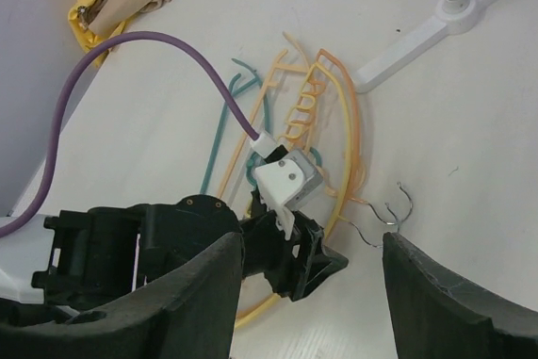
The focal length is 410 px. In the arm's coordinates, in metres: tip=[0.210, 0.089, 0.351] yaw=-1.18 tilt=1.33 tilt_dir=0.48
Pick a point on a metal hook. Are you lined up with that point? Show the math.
Metal hook: pixel (399, 220)
Spot straight below the gripper: (418, 332)
Error right in the picture: about -0.010 m
Error up in the picture: about 0.132 m
Picture right, in the arm's axes = (cos(yaw), sin(yaw)) = (cos(-1.18), sin(-1.18)) = (0.381, -0.925)
Picture up, in the arm's axes = (-sin(yaw), cos(yaw)) = (0.925, 0.381)
Move = error right * picture right + error up * picture up = -0.010 * (0.381, -0.925) + 0.132 * (0.925, 0.381) = (0.118, 0.060) m
Target = tip + move = (0.210, 0.089) + (0.118, 0.060) = (0.328, 0.149) m
Length of the move = sqrt(0.118^2 + 0.060^2) = 0.132 m
Lined up (within 0.02 m)? 0.132 >= 0.02, so no
